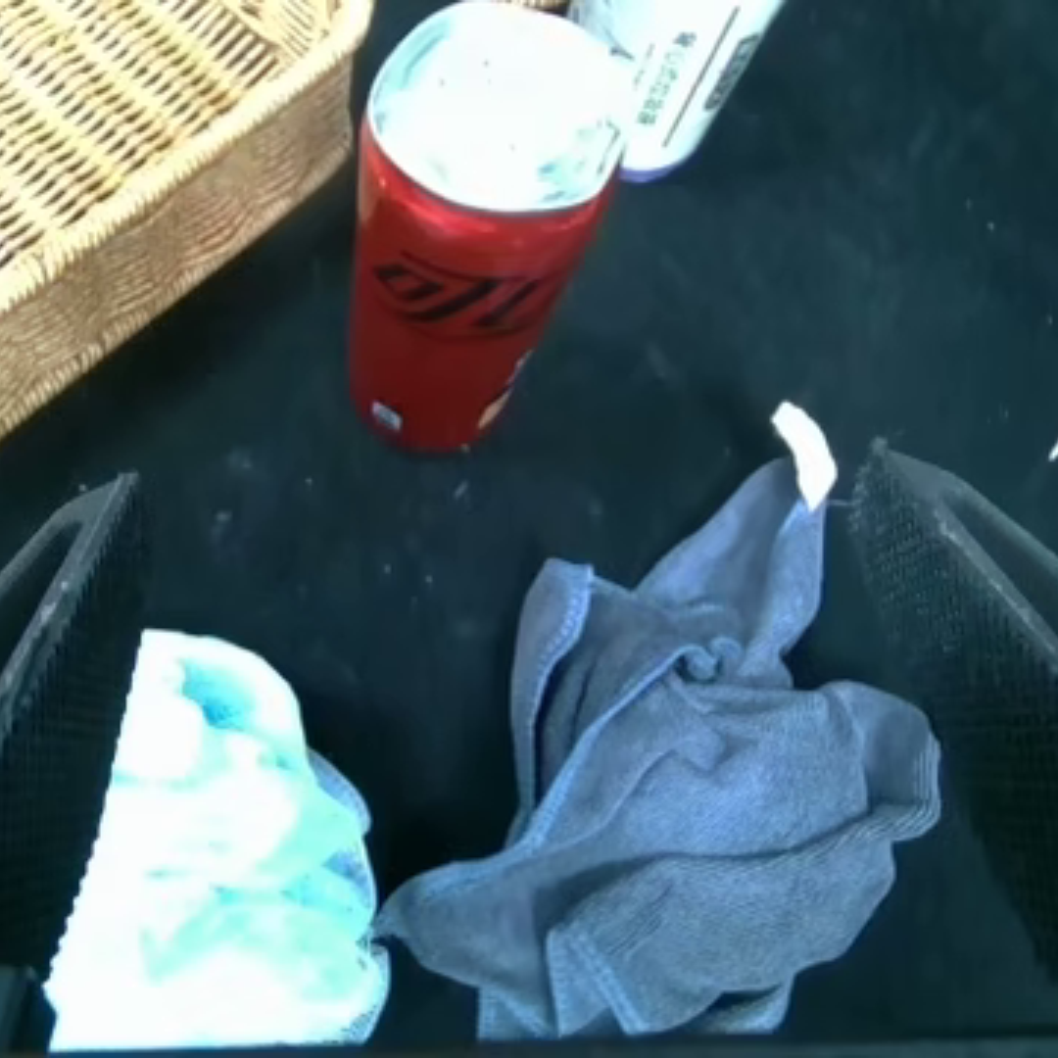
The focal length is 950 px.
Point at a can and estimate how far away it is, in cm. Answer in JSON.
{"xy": [492, 130], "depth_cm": 19.4}
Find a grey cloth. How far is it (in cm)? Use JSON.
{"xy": [689, 880], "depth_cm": 26.7}
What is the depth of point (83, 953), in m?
0.187
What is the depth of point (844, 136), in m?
0.383
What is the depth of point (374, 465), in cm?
32.3
